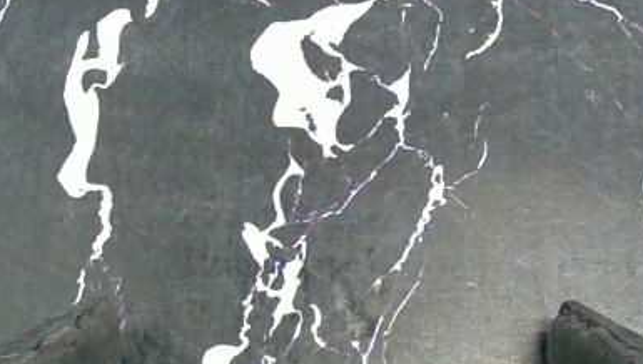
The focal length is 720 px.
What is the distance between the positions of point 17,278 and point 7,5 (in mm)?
76

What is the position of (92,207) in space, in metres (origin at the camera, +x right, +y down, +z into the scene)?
(-0.053, 0.006, 0.169)

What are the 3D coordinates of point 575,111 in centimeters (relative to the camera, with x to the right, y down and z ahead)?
(6.0, -1.7, 17.0)

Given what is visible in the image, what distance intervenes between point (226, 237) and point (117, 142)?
0.04 metres

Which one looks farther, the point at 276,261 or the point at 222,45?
the point at 222,45

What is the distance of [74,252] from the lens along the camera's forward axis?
0.16 metres

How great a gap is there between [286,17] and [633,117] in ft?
0.29

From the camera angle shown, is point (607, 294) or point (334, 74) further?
point (334, 74)

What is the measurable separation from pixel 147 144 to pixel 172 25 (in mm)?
34

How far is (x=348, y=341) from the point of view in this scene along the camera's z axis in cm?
15.2

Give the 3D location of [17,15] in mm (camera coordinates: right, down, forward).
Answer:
(-79, -43, 193)

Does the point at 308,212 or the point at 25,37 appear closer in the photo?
the point at 308,212

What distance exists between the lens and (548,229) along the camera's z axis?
159mm

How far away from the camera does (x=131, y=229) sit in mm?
166

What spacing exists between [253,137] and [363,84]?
1.17 inches

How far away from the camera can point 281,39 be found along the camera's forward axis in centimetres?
18.4

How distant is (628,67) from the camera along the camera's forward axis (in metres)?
0.17

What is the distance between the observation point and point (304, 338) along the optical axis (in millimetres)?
153

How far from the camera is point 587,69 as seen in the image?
17.4 cm

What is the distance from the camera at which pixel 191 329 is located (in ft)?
0.51

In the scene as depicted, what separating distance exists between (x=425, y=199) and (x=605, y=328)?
0.05 meters
